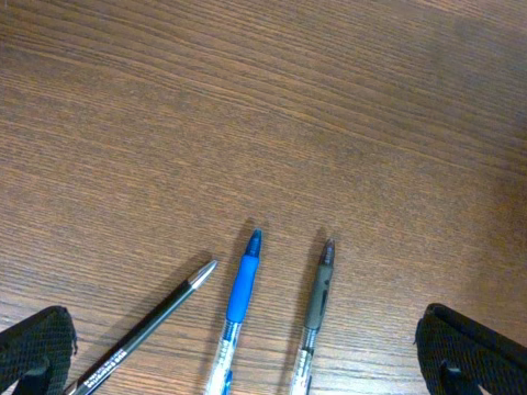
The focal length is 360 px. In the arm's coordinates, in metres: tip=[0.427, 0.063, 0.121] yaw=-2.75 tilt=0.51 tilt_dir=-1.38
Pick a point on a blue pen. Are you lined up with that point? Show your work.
Blue pen: pixel (222, 374)
Spot straight below the gripper: (225, 260)
Error right in the image ≈ 0.000 m
Error up in the image ≈ -0.069 m
Image right, in the arm's axes = (cos(yaw), sin(yaw)) = (cos(-2.75), sin(-2.75)) = (-0.924, -0.382)
Image up, in the arm's axes = (-sin(yaw), cos(yaw)) = (0.382, -0.924)
Move = error right × image right + error up × image up = 0.000 × (-0.924, -0.382) + (-0.069) × (0.382, -0.924) = (-0.026, 0.064) m
Target = tip + move = (0.427, 0.063) + (-0.026, 0.064) = (0.401, 0.127) m
Distance to move = √((-0.026)² + 0.064²) = 0.069 m
Lined up (within 0.02 m)? 0.069 ≥ 0.02, so no
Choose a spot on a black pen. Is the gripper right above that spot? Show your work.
Black pen: pixel (100, 376)
Spot straight below the gripper: (225, 260)
Error right in the image ≈ -0.072 m
Error up in the image ≈ -0.068 m
Image right, in the arm's axes = (cos(yaw), sin(yaw)) = (cos(-2.75), sin(-2.75)) = (-0.924, -0.382)
Image up, in the arm's axes = (-sin(yaw), cos(yaw)) = (0.382, -0.924)
Move = error right × image right + error up × image up = -0.072 × (-0.924, -0.382) + (-0.068) × (0.382, -0.924) = (0.041, 0.090) m
Target = tip + move = (0.427, 0.063) + (0.041, 0.090) = (0.468, 0.153) m
Distance to move = √(0.041² + 0.090²) = 0.099 m
Lined up (within 0.02 m)? 0.099 ≥ 0.02, so no
